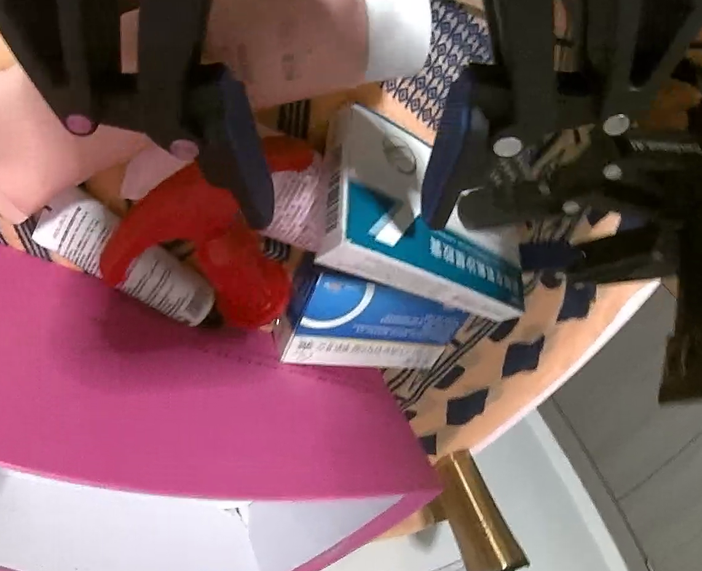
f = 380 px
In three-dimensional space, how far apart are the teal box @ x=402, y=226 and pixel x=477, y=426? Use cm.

~37.7 centimeters

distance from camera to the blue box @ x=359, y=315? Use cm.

~19.2 centimeters

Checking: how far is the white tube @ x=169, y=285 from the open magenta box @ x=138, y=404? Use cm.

~5.5 centimeters

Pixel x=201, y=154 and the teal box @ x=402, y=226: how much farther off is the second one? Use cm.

~5.2 centimeters

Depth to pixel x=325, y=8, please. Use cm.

~8.8 centimeters

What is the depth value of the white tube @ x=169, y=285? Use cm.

~15.1 centimeters

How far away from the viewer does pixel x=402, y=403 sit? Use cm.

~32.1 centimeters

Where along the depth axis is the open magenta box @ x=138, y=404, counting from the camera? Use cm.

~11.7 centimeters

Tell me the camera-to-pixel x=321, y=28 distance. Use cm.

~9.2 centimeters

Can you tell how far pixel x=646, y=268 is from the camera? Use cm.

~17.0 centimeters

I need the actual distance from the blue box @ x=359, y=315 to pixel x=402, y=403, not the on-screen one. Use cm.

~16.3 centimeters

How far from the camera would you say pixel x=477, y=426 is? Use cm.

~42.5 centimeters

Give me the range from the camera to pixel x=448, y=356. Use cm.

~29.4 centimeters

